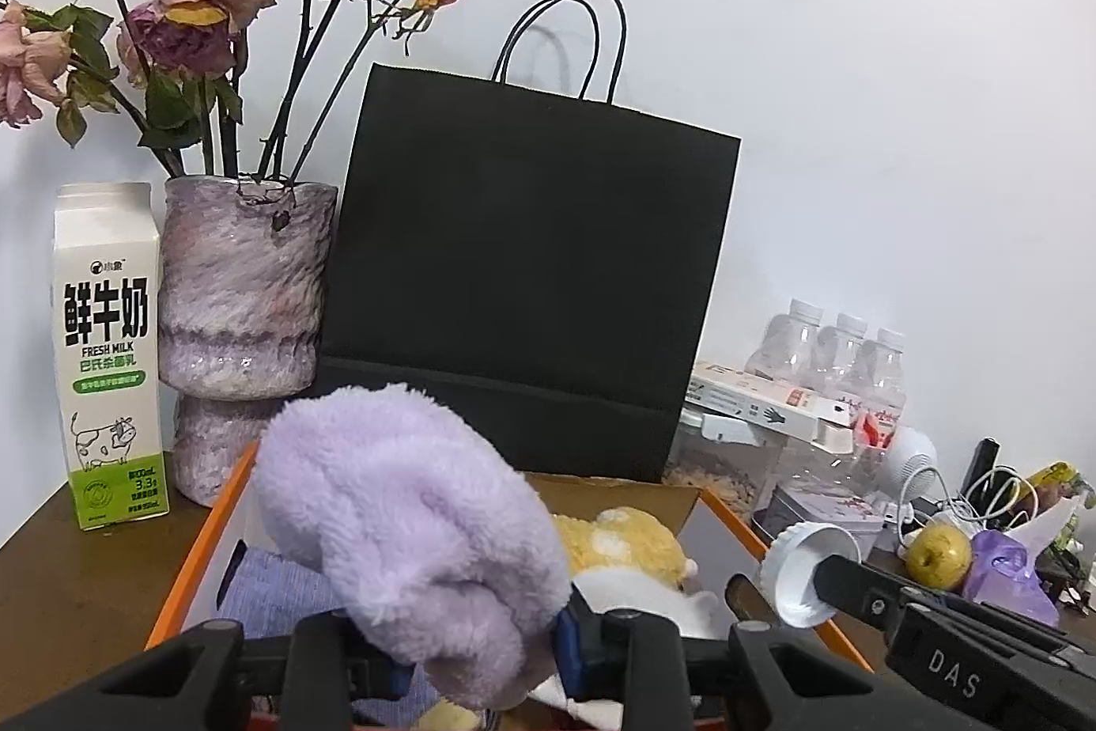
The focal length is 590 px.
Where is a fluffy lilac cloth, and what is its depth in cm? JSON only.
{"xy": [413, 540], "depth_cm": 9.4}
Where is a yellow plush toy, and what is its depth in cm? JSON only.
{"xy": [626, 536], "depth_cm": 28.3}
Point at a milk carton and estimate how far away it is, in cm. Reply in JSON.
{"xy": [108, 366], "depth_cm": 31.9}
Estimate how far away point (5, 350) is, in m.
0.446
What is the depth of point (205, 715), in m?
0.065
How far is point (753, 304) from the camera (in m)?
0.502
